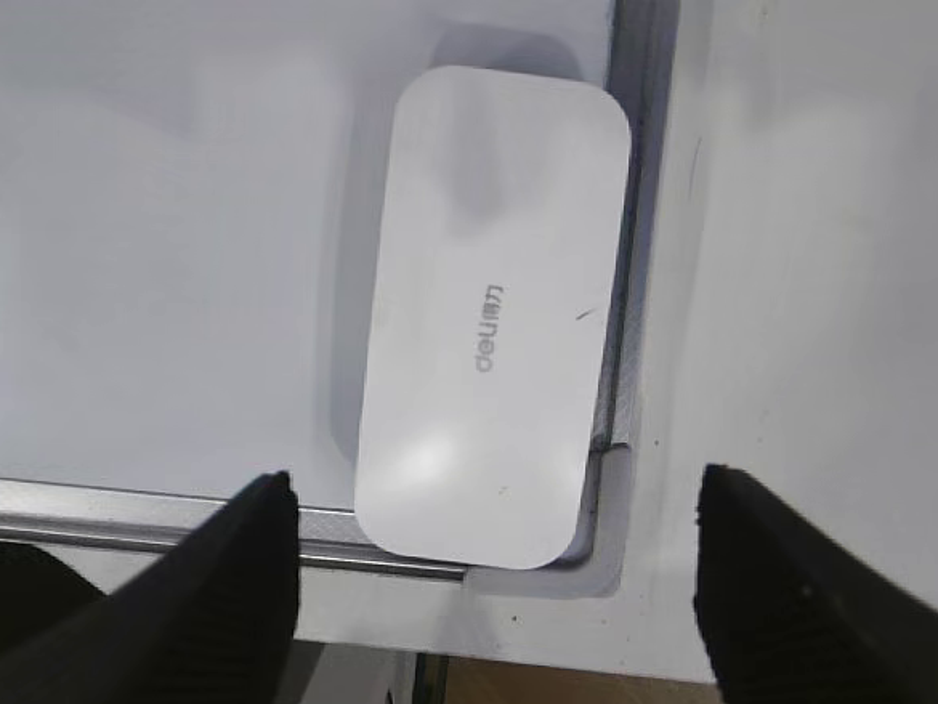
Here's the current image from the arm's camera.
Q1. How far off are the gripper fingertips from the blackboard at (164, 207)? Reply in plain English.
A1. I estimate 6.6 inches.

